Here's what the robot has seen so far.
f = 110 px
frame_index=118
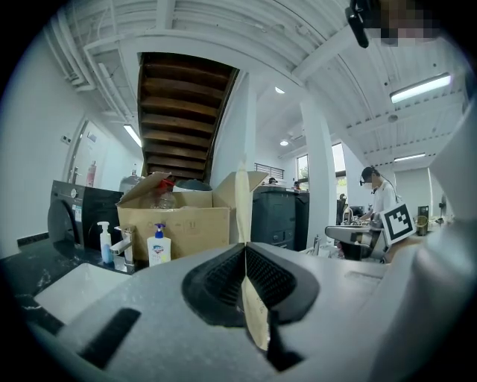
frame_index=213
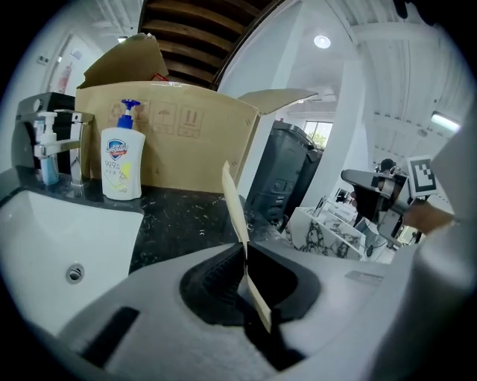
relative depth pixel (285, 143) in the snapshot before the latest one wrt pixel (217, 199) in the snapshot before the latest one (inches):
195
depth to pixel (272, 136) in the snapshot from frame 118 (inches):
221
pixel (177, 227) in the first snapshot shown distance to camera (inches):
16
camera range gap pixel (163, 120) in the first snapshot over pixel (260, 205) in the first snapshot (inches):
12
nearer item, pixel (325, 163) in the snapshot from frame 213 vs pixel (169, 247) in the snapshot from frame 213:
pixel (169, 247) in the snapshot from frame 213
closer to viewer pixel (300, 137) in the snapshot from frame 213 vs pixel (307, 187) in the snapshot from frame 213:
pixel (300, 137) in the snapshot from frame 213
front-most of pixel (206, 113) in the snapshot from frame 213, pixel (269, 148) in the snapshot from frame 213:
pixel (206, 113) in the snapshot from frame 213
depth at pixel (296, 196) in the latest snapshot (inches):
51
